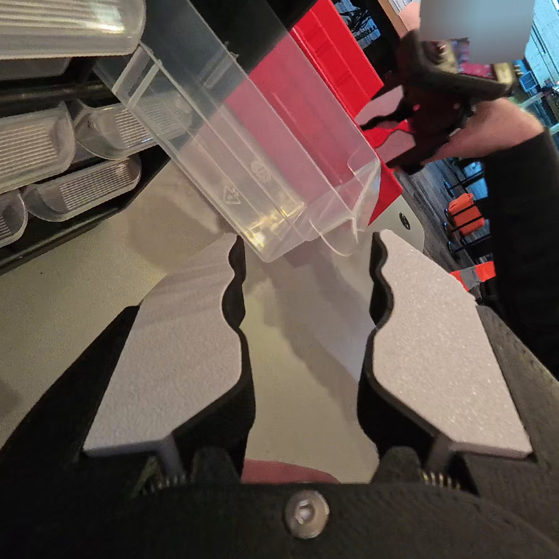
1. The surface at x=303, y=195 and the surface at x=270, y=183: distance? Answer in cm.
1.1
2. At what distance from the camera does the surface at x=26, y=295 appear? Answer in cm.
18.3
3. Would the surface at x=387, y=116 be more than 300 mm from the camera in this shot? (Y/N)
Y
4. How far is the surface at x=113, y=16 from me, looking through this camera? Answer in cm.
7.6
